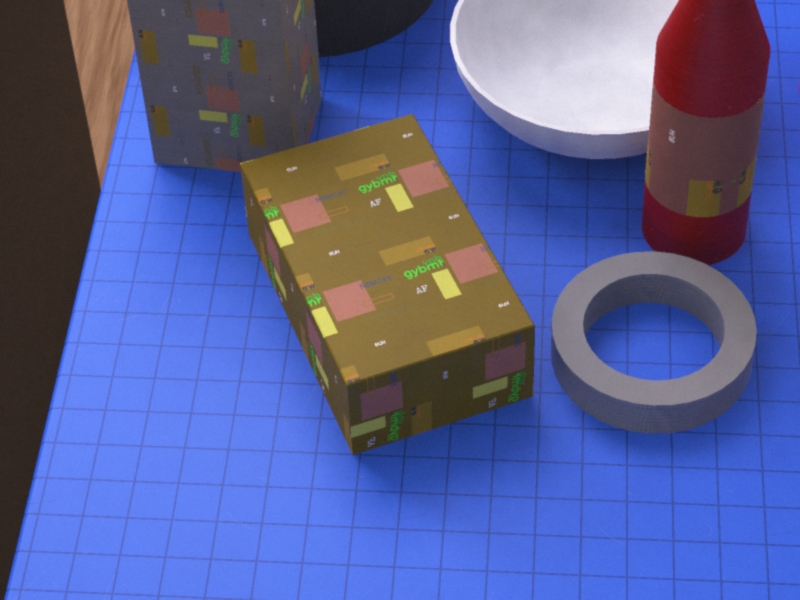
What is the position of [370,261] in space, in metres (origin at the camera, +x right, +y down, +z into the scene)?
(-0.016, -0.021, 1.106)

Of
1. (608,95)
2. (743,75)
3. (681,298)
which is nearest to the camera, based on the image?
(743,75)

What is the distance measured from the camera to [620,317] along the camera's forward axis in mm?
1153

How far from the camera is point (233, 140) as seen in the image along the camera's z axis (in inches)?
47.97

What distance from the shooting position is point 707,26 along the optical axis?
1.06m

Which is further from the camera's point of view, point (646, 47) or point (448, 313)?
point (646, 47)

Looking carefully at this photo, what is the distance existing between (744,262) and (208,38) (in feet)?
1.08

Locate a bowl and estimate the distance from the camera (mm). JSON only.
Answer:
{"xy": [563, 70], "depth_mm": 1283}

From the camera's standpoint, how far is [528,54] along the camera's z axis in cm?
128.7

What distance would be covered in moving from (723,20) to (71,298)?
1.38m

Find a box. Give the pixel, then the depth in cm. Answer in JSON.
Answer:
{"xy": [388, 283], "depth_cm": 109.5}

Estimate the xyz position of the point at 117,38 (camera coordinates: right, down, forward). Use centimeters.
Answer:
(-36.6, -33.9, 268.8)

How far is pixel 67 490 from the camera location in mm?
1085

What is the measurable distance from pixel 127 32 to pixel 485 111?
1556mm

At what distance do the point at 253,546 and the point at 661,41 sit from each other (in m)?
0.34

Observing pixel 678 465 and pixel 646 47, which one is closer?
pixel 678 465

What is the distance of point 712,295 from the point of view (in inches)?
44.46

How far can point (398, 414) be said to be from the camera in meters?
1.08

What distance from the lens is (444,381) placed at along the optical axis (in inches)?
42.43
